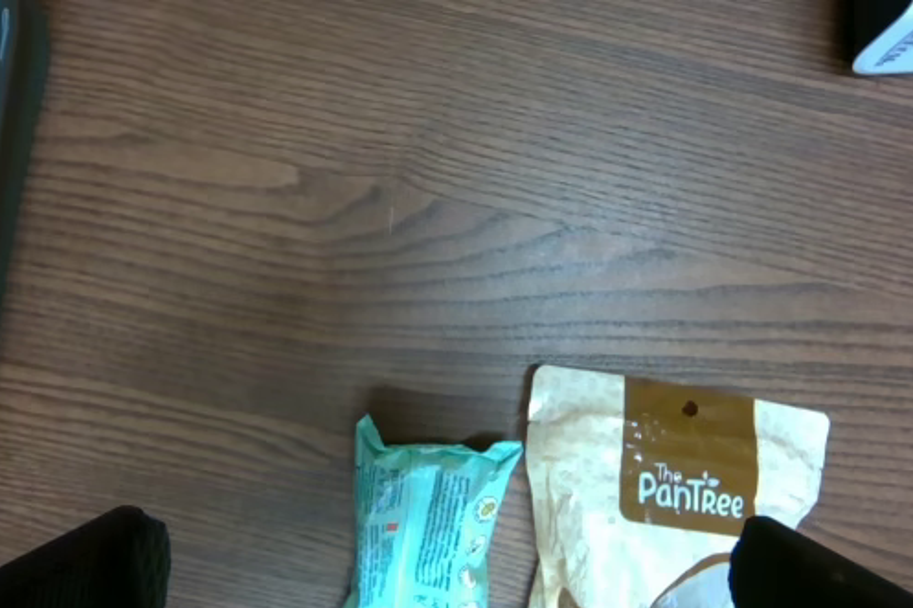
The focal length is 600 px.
how far ahead of the gripper tips is the PanTree pouch at pixel (x=665, y=460) along its axis
Reply in plain English. The forward distance from the fingertips along the gripper's axis to the PanTree pouch at pixel (x=665, y=460) is 15.1 cm.
What's the horizontal offset of the green packet from the tool tip in this view? Reply in plain English. Relative to the jaws, the side-to-side position of the green packet is 0.7 cm left.
What's the lateral misalignment of the PanTree pouch at pixel (x=665, y=460) relative to the jaws? Reply in plain English. The off-center distance of the PanTree pouch at pixel (x=665, y=460) from the gripper centerline is 10.3 cm right.
What forward distance along the gripper's pointing direction separates the fingertips from the green packet? Reply in plain English. The gripper's remaining advance to be level with the green packet is 13.9 cm.
